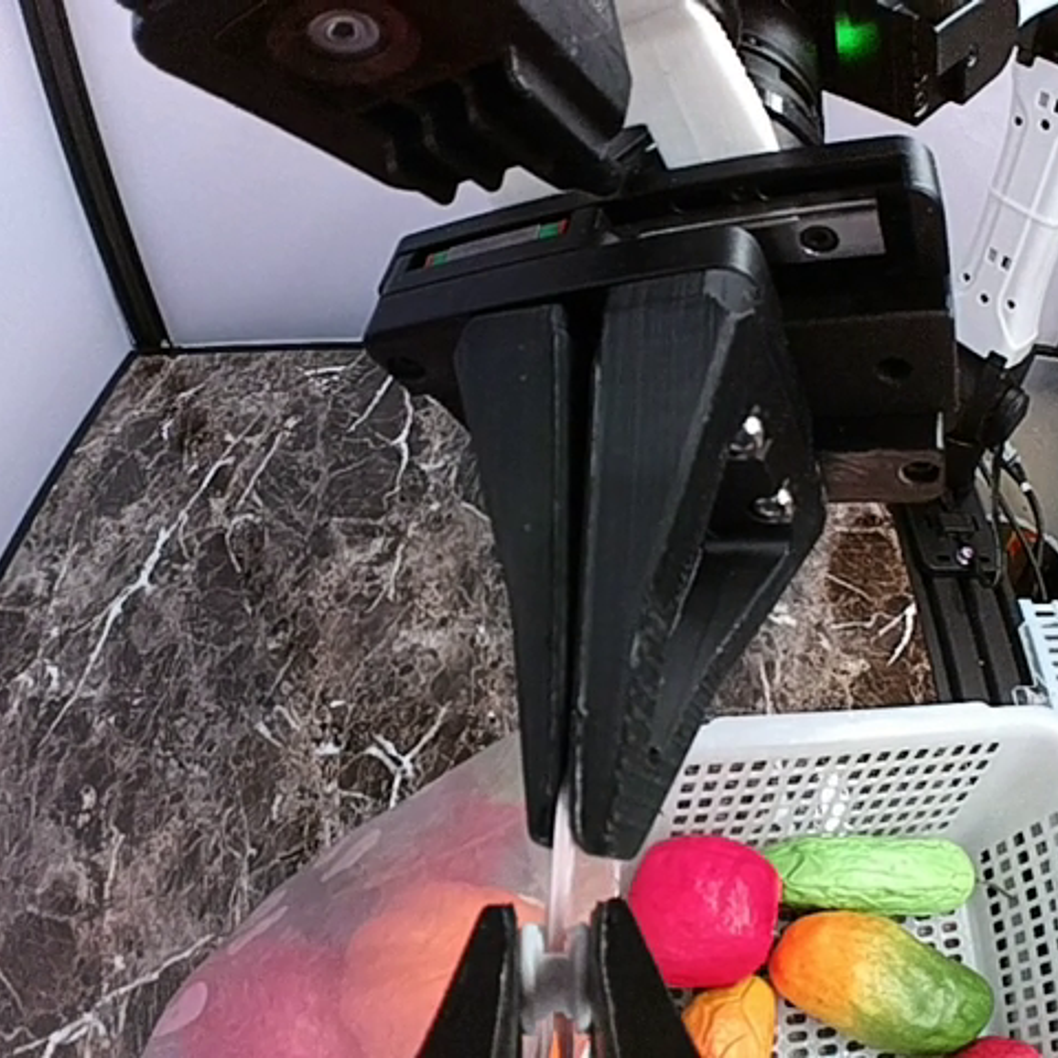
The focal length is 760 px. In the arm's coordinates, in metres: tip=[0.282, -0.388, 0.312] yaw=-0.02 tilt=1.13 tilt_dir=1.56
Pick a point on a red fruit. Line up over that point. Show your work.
Red fruit: at (706, 893)
Going straight down, the gripper lands at: (557, 933)
Error right in the image ≈ 0.062 m
Error up in the image ≈ 0.054 m
Image right, in the arm's axes = (cos(yaw), sin(yaw)) = (cos(-0.02), sin(-0.02)) = (1.000, -0.020)
Image up, in the arm's axes = (-sin(yaw), cos(yaw)) = (0.020, 1.000)
Move = error right × image right + error up × image up = 0.062 × (1.000, -0.020) + 0.054 × (0.020, 1.000) = (0.063, 0.053) m
New position = tip + move = (0.282, -0.388) + (0.063, 0.053) = (0.345, -0.335) m
Distance to move = √(0.063² + 0.053²) = 0.082 m
Lined up to begin with (within 0.02 m)? 0.082 ≥ 0.02, so no
